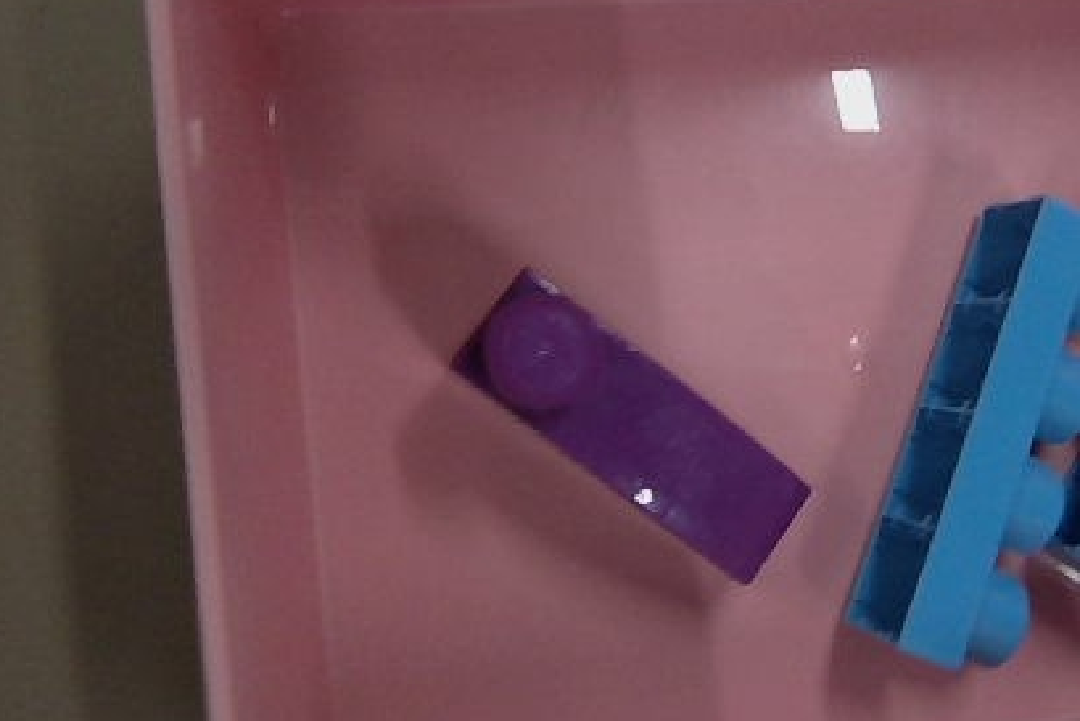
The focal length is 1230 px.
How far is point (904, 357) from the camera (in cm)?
35.6
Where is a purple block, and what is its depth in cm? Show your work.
Location: (540, 352)
Edge pixels: (597, 475), (672, 376)
Apparent size = sqrt((672 - 597)**2 + (475 - 376)**2) = 124 px
Real size ~ 3.0 cm
Distance = focal length * real size / apparent size = 1230 * 3.0 / 124 = 29.8 cm
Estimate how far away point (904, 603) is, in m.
0.319
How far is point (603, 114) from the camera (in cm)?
35.0
